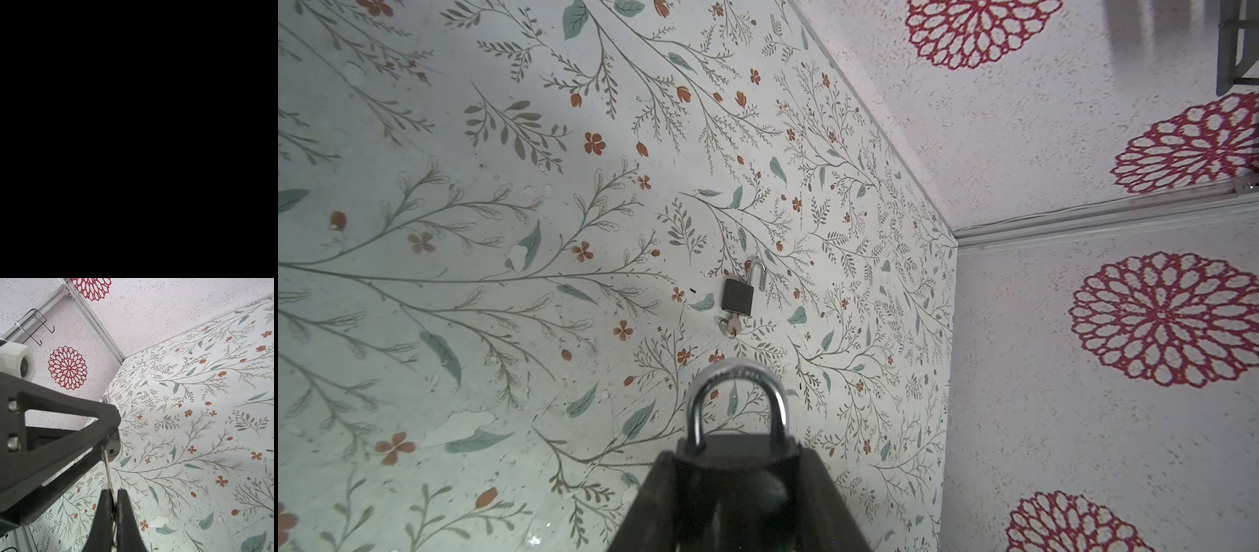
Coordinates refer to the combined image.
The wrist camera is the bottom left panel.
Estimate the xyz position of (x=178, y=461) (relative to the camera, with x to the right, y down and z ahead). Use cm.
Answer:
(7.1, 7.7, 28.5)

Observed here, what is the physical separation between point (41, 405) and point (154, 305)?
23.81 inches

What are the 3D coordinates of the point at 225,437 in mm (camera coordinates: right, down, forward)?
(137, 33, 268)

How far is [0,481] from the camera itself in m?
0.051

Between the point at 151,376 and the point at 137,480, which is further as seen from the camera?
the point at 151,376

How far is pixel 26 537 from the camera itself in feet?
1.261

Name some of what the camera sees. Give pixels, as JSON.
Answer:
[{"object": "key", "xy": [108, 468]}]

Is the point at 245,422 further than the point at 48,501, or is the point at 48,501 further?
the point at 245,422

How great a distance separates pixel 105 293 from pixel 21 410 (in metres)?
0.673

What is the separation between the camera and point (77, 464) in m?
0.113

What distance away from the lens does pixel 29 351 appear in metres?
0.132

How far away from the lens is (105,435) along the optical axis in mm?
98

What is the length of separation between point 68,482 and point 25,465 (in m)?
0.051

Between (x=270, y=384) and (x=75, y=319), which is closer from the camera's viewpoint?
(x=270, y=384)

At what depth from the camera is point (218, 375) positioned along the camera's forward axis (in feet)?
1.156

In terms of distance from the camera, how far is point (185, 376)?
41.1cm

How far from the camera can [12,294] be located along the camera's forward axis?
0.458 meters

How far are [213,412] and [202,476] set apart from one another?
113 mm
